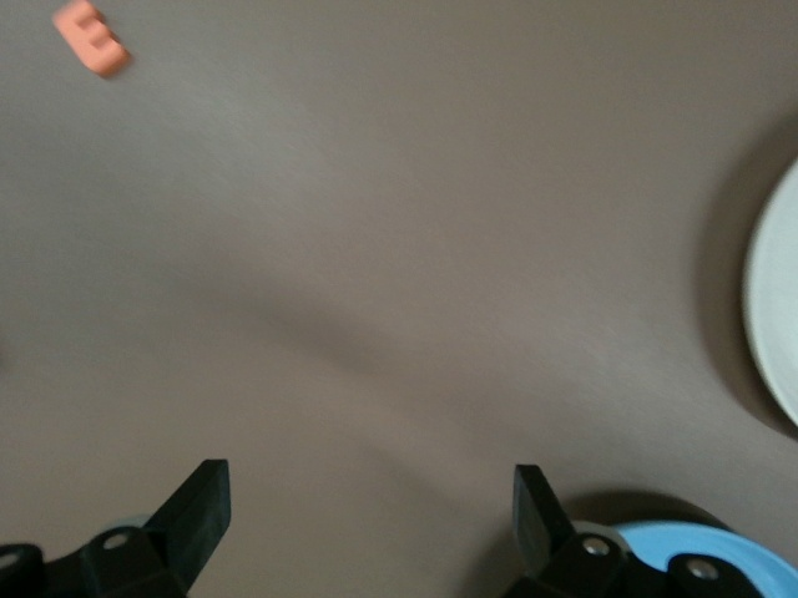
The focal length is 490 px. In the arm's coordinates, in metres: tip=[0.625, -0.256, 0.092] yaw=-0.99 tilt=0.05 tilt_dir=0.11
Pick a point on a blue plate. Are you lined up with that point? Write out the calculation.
Blue plate: at (655, 541)
Going straight down, the gripper lands at: (380, 411)
Gap right in the picture ≈ 0.144 m
Gap up in the picture ≈ -0.071 m
Picture right, in the arm's axes = (cos(yaw), sin(yaw)) = (cos(-0.99), sin(-0.99)) = (0.549, -0.836)
Picture up, in the arm's axes = (-sin(yaw), cos(yaw)) = (0.836, 0.549)
Move = gap right × picture right + gap up × picture up = 0.144 × (0.549, -0.836) + (-0.071) × (0.836, 0.549) = (0.020, -0.159) m
Target = tip + move = (0.625, -0.256) + (0.020, -0.159) = (0.645, -0.415) m
Length of the move = √(0.020² + (-0.159)²) = 0.160 m
Lined up (within 0.02 m)? 0.160 ≥ 0.02, so no
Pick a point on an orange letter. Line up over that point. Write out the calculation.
Orange letter: at (79, 21)
Going straight down, the gripper lands at: (380, 411)
Gap right in the picture ≈ -0.147 m
Gap up in the picture ≈ 0.205 m
Picture right, in the arm's axes = (cos(yaw), sin(yaw)) = (cos(-0.99), sin(-0.99)) = (0.549, -0.836)
Picture up, in the arm's axes = (-sin(yaw), cos(yaw)) = (0.836, 0.549)
Move = gap right × picture right + gap up × picture up = -0.147 × (0.549, -0.836) + 0.205 × (0.836, 0.549) = (0.091, 0.235) m
Target = tip + move = (0.625, -0.256) + (0.091, 0.235) = (0.716, -0.021) m
Length of the move = √(0.091² + 0.235²) = 0.252 m
Lined up before the move (within 0.02 m)? 0.252 ≥ 0.02, so no
